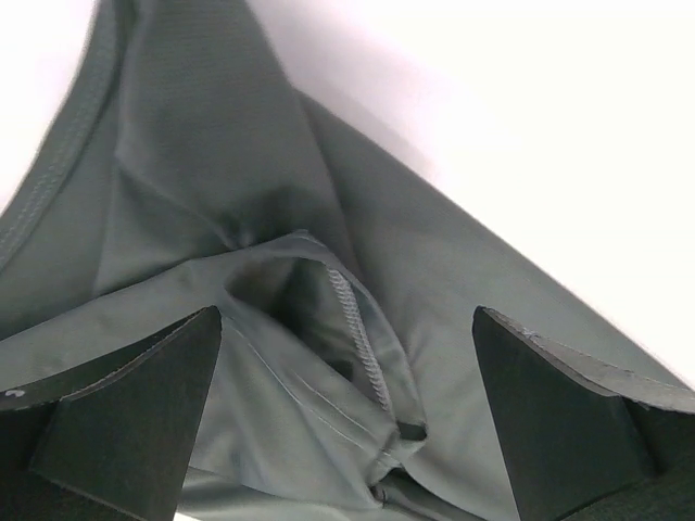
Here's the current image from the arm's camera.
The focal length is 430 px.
**Question:** In terms of distance from the camera, does the spot at pixel (516, 352) exceed the spot at pixel (163, 130)? Answer yes or no.
**Answer:** no

**Question:** I'd like the distance from the camera to the spot at pixel (456, 440). (in cm)
**Answer:** 22.8 cm

**Question:** What is the depth value of the spot at pixel (675, 50) (cm)?
**Answer:** 16.5 cm

**Question:** depth of the spot at pixel (476, 77)
(in cm)
**Answer:** 16.5 cm

**Question:** Estimate the camera's range to the spot at pixel (81, 167). (in cm)
**Answer:** 16.1 cm

**Question:** How far does the spot at pixel (247, 74) lie from the point of view of this shot (cm)?
**Answer:** 15.2 cm

